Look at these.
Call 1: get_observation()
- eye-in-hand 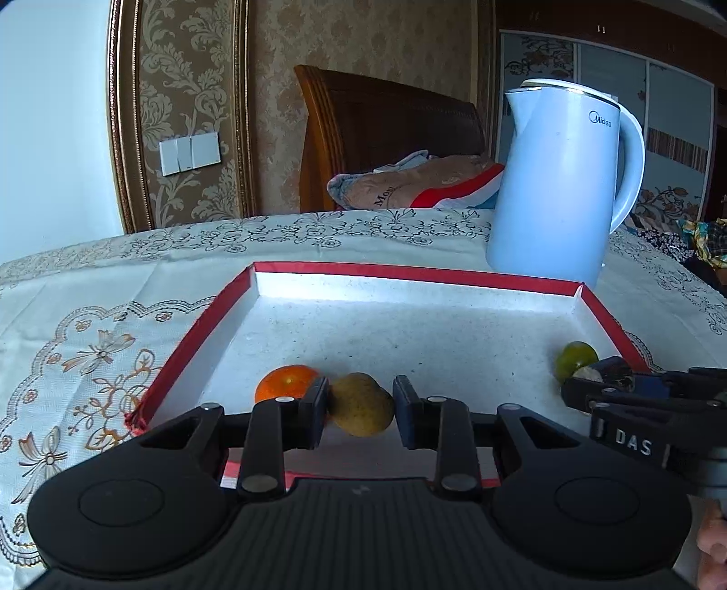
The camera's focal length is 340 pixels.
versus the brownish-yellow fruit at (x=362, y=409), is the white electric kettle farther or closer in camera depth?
farther
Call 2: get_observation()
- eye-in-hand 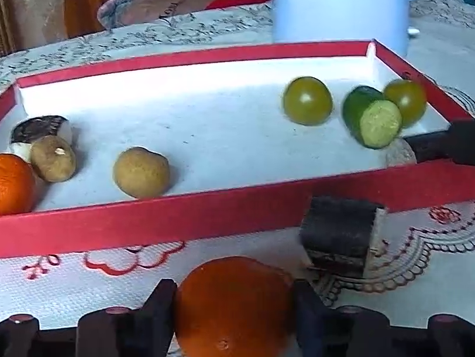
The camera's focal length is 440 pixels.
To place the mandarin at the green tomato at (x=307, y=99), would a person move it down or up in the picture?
up
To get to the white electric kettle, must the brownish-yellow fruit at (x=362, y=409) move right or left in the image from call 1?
right
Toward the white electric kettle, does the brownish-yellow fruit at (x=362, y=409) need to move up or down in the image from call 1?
up
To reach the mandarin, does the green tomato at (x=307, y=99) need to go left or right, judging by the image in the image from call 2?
left
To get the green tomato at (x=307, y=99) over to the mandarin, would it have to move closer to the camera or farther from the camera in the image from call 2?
closer
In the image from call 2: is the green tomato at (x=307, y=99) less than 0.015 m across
Nope.
